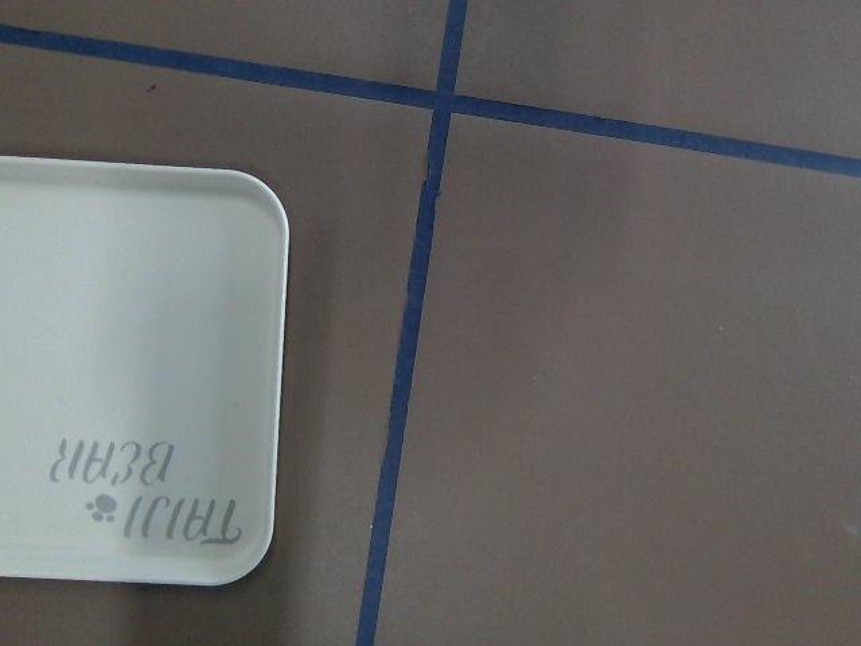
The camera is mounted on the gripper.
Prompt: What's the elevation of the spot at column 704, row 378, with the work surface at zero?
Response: 0 millimeters

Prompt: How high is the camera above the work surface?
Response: 353 millimeters

